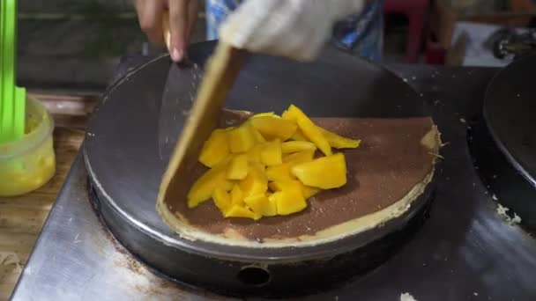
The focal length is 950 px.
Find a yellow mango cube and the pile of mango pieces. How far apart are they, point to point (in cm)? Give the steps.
Yellow mango cube: at (323, 172), depth ≈ 104.7 cm
Pile of mango pieces: at (269, 165), depth ≈ 106.4 cm
Gap across the image ≈ 6.0 cm
Depth gap = 106.4 − 104.7 = 1.7 cm
Total distance = √(gap across the image² + depth gap²) = √(6.0² + 1.7²) = 6.2 cm
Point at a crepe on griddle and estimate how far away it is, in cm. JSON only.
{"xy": [326, 211], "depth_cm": 104.7}
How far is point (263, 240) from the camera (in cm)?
100.6
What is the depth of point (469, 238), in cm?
108.5
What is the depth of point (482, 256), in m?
1.07
